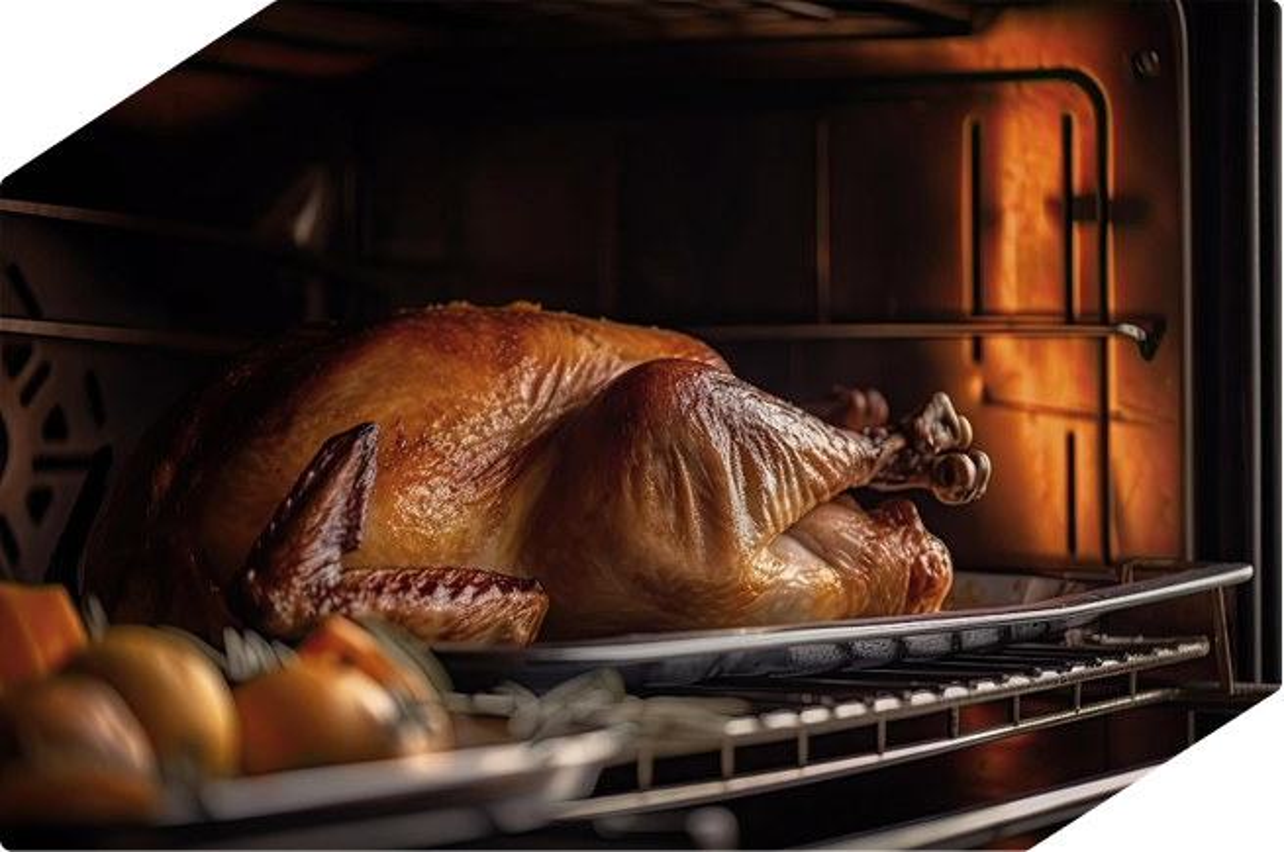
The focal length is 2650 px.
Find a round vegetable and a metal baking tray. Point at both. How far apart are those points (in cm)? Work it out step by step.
Round vegetable: pixel (169, 698), depth: about 90.7 cm
Metal baking tray: pixel (847, 639), depth: about 112.2 cm
Difference in the image plane: about 24.9 cm
Depth difference = 112.2 - 90.7 = 21.5 cm
Straight-line distance = sqrt(difference in the image plane^2 + depth difference^2) = sqrt(24.9^2 + 21.5^2) = 32.9 cm
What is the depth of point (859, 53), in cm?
163.6
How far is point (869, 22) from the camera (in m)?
1.619
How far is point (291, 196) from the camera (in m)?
1.608
